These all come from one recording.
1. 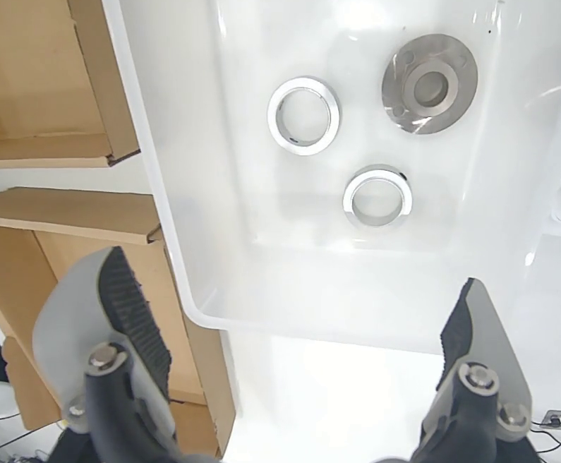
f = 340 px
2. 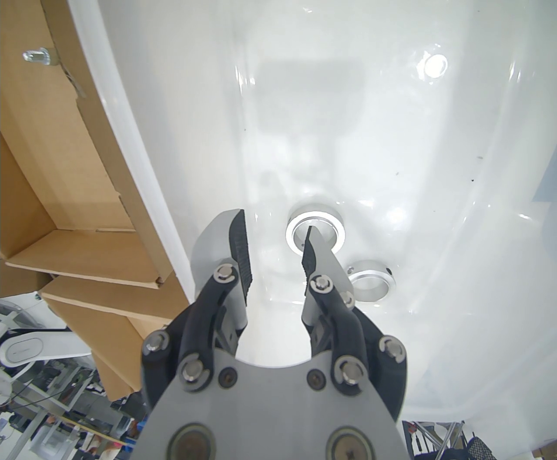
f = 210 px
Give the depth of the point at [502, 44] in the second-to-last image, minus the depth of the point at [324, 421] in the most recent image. 14.5 cm
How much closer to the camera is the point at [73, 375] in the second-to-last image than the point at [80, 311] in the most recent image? 20.0 cm
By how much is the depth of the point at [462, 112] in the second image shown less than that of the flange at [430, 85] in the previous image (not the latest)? 7.7 cm
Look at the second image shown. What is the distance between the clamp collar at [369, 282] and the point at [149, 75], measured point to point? 24.6 cm
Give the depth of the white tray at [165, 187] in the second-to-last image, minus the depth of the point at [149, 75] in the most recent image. 5.3 cm
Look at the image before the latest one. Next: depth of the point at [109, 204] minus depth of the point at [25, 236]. -6.9 cm
